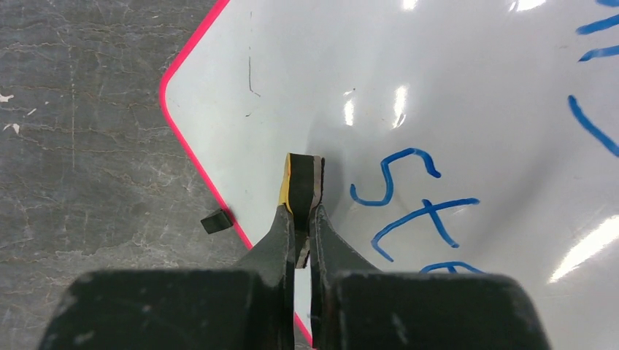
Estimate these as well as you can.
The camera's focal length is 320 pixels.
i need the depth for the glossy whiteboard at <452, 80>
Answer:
Roughly 13.8 cm
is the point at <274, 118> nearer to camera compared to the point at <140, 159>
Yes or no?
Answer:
Yes
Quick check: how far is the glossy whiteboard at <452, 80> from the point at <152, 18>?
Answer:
Roughly 24.5 cm
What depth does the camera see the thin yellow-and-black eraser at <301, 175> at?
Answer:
Roughly 14.0 cm
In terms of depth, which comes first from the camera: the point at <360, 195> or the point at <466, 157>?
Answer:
The point at <466, 157>
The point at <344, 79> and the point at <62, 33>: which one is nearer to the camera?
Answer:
The point at <344, 79>
